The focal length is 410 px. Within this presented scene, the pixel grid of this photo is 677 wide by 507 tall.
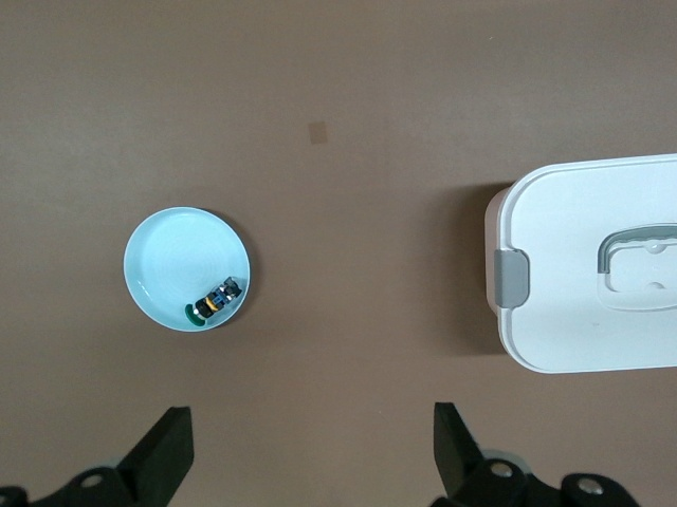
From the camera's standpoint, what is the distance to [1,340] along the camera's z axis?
63.6 cm

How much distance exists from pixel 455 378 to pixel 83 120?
66.5 centimetres

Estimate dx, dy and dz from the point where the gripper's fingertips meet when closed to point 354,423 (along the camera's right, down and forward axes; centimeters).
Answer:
(3.1, 19.8, 48.1)

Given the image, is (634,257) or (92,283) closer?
(634,257)

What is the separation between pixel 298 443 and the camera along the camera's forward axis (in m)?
0.654

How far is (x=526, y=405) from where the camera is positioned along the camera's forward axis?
0.634 m

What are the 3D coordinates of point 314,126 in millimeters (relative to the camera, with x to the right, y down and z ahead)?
(-38, -184, 571)

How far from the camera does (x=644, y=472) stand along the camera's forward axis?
648 mm

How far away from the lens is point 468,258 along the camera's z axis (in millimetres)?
598

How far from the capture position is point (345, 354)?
0.627 metres

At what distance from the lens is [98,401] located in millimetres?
650

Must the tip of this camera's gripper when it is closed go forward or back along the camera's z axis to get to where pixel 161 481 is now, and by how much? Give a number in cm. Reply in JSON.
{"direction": "back", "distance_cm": 4.0}

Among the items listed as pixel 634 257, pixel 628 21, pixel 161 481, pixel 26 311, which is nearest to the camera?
pixel 161 481

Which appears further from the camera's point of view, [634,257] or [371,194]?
[371,194]

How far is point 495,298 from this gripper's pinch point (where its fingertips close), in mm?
343

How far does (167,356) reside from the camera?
0.634m

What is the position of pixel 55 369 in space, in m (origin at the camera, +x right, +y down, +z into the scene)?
(-0.453, 0.176, 0.642)

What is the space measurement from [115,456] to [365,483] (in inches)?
16.17

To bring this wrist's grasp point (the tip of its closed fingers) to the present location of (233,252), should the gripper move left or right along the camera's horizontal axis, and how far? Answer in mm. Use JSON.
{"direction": "left", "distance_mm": 148}

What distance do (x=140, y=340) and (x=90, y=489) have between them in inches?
23.31

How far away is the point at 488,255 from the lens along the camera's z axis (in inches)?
21.07

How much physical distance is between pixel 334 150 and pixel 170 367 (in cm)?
41.6

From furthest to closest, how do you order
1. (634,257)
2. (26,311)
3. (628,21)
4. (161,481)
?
(26,311) → (628,21) → (634,257) → (161,481)

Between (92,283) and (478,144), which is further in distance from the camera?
(92,283)

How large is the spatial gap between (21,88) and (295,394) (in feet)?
1.947

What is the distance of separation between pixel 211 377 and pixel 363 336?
247 millimetres

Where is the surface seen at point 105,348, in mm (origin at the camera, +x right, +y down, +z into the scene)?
(-369, 140, 634)
